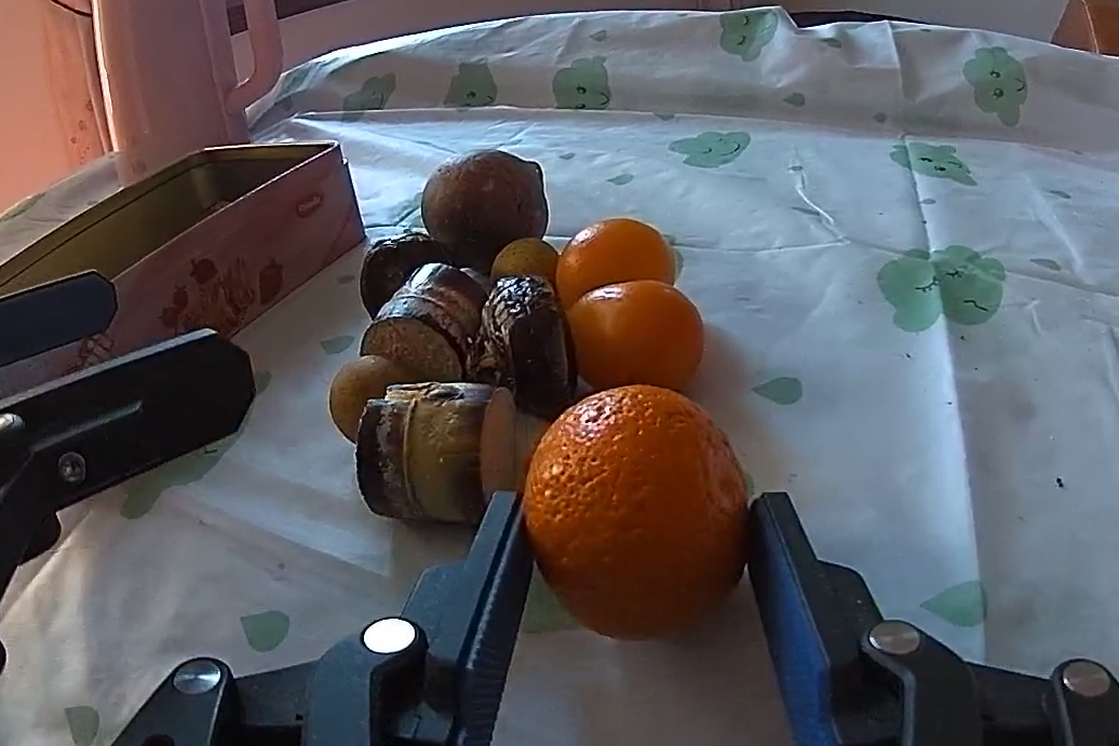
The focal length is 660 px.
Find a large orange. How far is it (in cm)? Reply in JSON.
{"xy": [636, 498], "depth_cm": 9.8}
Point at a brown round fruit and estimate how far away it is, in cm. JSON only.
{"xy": [486, 200], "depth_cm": 22.7}
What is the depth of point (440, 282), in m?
0.19
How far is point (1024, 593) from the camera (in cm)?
11.7
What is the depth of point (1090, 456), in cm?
14.7
